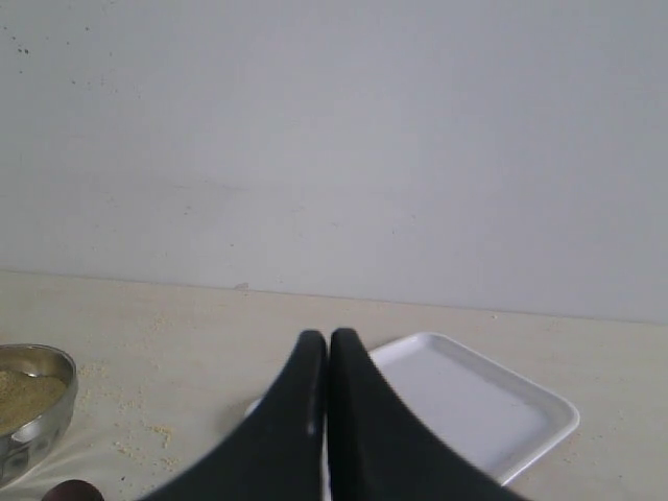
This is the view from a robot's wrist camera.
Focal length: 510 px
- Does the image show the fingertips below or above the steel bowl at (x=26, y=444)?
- The fingertips appear above the steel bowl at (x=26, y=444) in the image.
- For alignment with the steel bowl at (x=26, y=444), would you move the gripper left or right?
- For the steel bowl at (x=26, y=444), it's left.
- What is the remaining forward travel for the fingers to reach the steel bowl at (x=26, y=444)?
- The steel bowl at (x=26, y=444): 0.19 metres.
